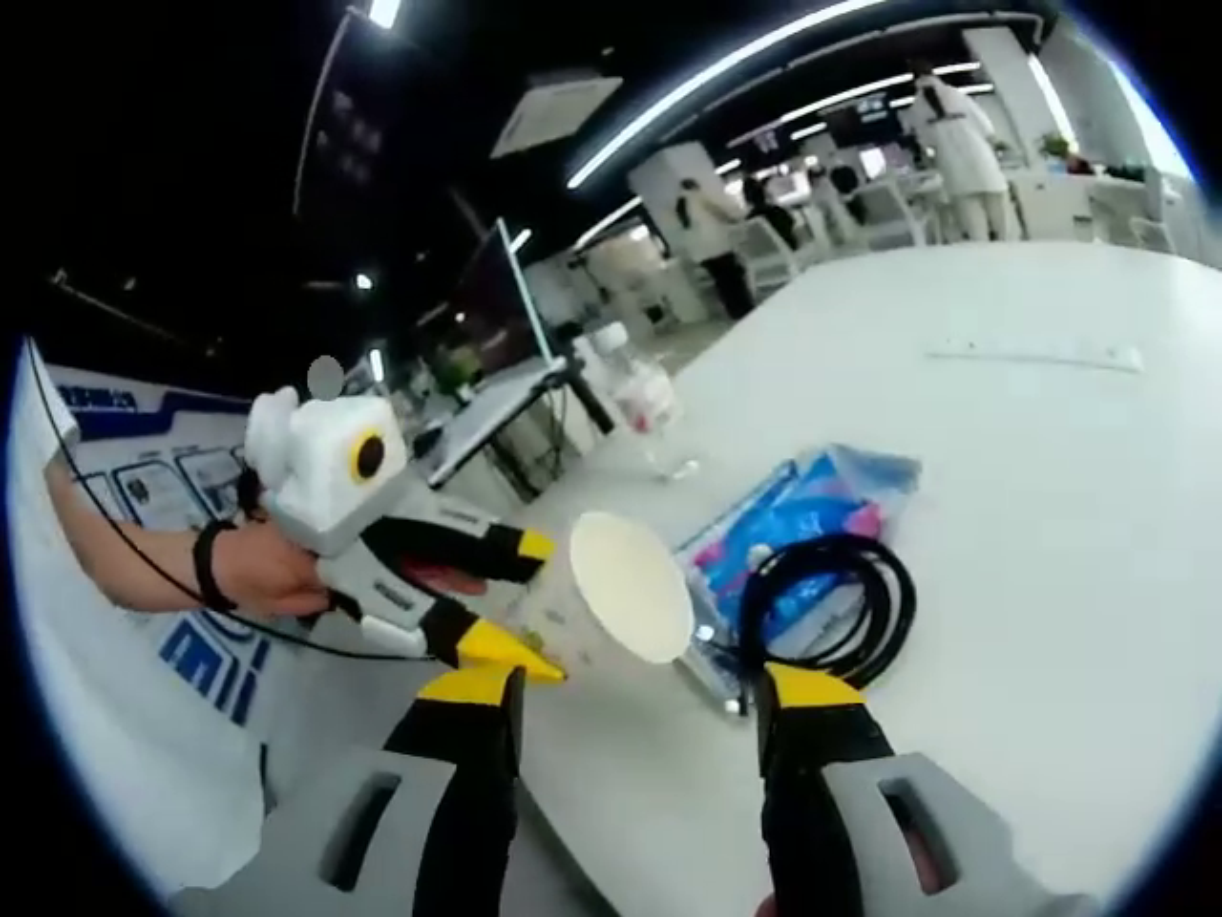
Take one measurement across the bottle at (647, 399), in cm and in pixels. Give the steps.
Actual size ~ 5.8 cm
Edge pixels: (622, 414), (672, 385)
Size in the image = sqrt((672 - 622)**2 + (414 - 385)**2) = 58 px
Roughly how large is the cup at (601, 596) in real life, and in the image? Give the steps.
Actual size ~ 6.7 cm
Edge pixels: (550, 558), (679, 654)
Size in the image = sqrt((679 - 550)**2 + (654 - 558)**2) = 161 px
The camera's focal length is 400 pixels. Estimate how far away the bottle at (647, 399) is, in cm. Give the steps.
Distance = focal length * actual size / size in the image = 400 * 5.8 / 58 = 40.0 cm
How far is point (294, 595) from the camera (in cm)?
17.8
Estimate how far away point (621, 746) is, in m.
0.217
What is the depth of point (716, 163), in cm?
312.0
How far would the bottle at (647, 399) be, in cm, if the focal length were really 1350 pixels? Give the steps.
Distance = focal length * actual size / size in the image = 1350 * 5.8 / 58 = 135.0 cm
